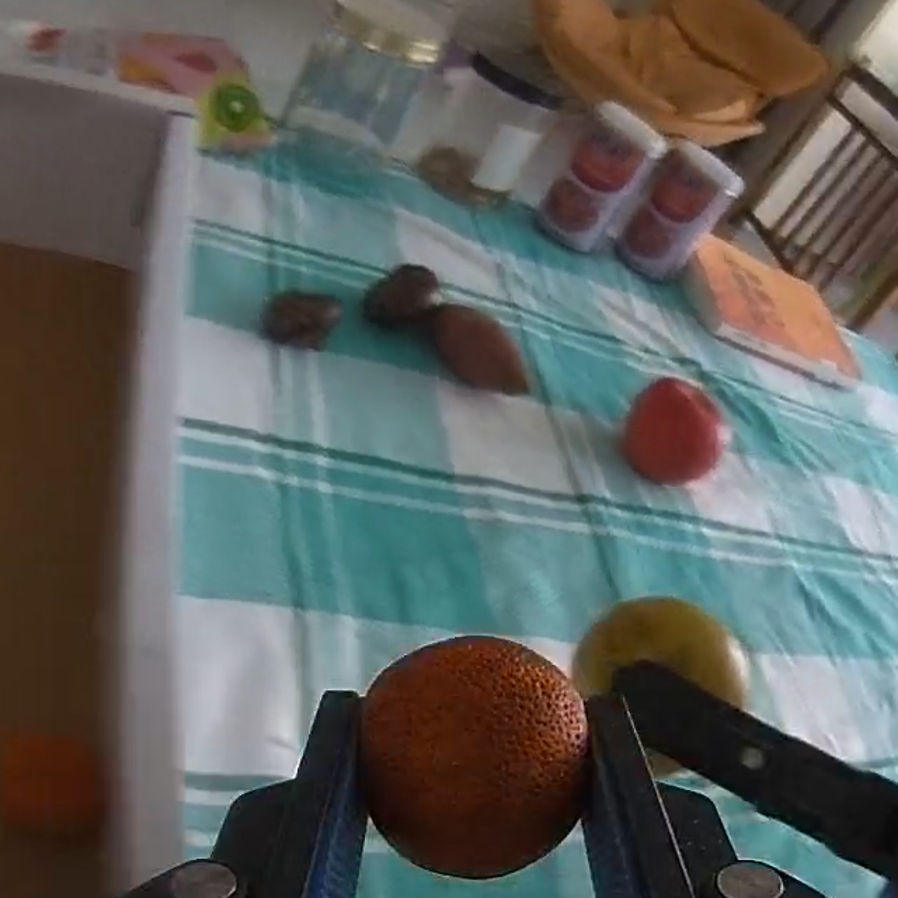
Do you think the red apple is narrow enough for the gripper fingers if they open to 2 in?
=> nope
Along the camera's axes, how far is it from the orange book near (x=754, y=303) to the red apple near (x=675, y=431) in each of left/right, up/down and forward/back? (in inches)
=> 5.8 left, 5.6 down, 10.2 back
